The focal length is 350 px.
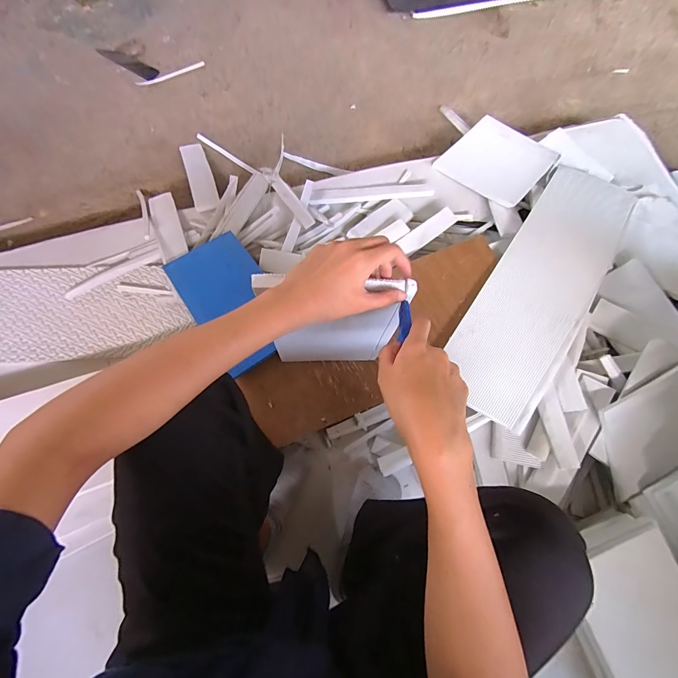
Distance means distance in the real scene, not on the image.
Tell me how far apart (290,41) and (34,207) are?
33.02 inches

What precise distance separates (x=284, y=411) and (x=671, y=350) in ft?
2.125

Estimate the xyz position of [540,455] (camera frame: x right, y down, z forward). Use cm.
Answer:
(32.4, 18.7, 56.1)

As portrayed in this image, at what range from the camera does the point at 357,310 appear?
332mm

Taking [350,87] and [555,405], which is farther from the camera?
[350,87]

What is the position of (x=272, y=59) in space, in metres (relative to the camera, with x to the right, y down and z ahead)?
(-0.194, -0.816, 1.017)

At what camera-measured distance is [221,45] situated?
40.48 inches

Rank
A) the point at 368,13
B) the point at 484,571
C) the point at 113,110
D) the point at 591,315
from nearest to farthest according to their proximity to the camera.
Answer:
the point at 484,571, the point at 591,315, the point at 113,110, the point at 368,13

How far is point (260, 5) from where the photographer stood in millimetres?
1071

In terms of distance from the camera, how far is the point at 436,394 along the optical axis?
26.3 cm

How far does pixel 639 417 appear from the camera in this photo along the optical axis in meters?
0.559

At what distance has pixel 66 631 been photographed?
0.531 meters

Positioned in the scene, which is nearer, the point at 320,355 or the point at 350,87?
the point at 320,355

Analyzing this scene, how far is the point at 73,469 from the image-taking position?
0.768 feet

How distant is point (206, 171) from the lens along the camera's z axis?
86.3 centimetres

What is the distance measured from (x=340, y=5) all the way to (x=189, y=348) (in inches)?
51.86

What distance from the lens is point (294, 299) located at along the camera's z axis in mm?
313

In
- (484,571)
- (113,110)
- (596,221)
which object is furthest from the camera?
(113,110)

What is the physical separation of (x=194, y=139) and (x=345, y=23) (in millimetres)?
604

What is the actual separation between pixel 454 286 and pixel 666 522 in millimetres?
485

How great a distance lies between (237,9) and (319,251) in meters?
1.203

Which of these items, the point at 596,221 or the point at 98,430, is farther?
the point at 596,221

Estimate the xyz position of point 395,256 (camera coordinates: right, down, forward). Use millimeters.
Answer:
(54, -79, 336)
